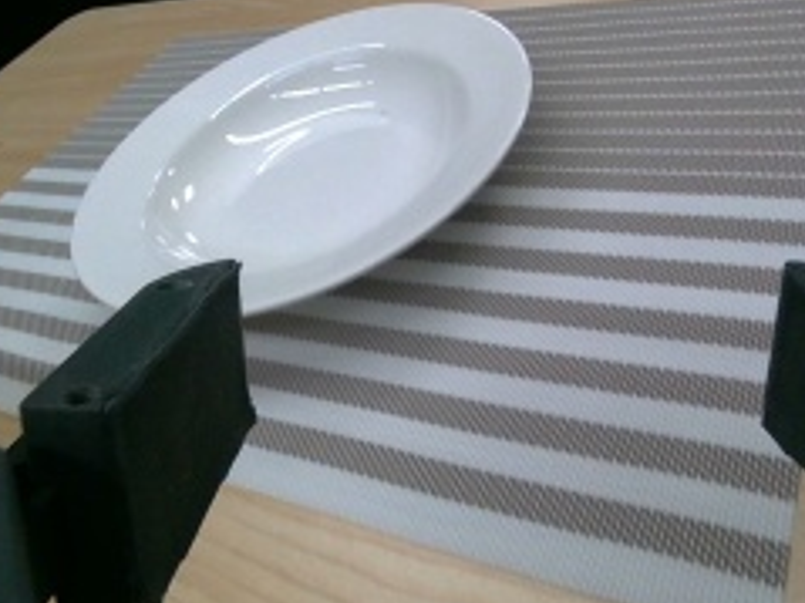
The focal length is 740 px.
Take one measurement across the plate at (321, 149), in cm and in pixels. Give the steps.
Physical size ≈ 20.5 cm
Edges: (79, 274), (525, 51)
Size in the image = √((525 - 79)² + (274 - 51)²) = 499 px
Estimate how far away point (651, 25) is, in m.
0.361
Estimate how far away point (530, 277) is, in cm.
26.9
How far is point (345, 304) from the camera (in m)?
0.289
